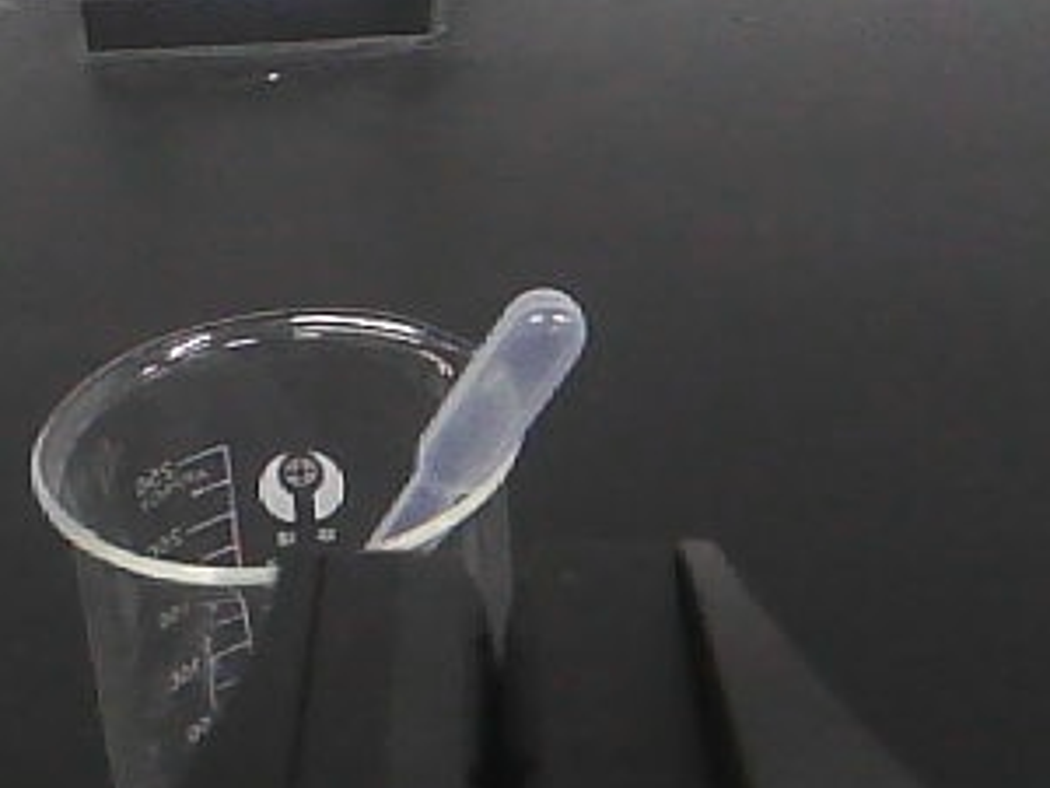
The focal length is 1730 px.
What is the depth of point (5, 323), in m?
0.511
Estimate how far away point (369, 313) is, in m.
0.501
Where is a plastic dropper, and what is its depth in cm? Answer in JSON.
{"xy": [481, 415], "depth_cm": 25.3}
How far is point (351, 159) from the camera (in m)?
0.607
